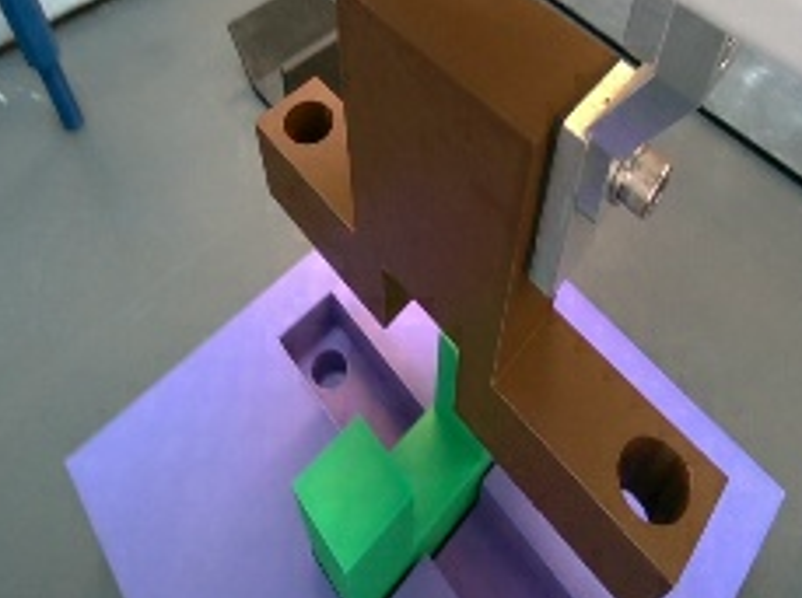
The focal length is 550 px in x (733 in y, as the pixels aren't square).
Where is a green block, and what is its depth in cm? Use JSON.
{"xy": [355, 501], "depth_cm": 18.2}
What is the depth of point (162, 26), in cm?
48.8
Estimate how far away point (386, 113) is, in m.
0.15
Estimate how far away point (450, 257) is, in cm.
15.4
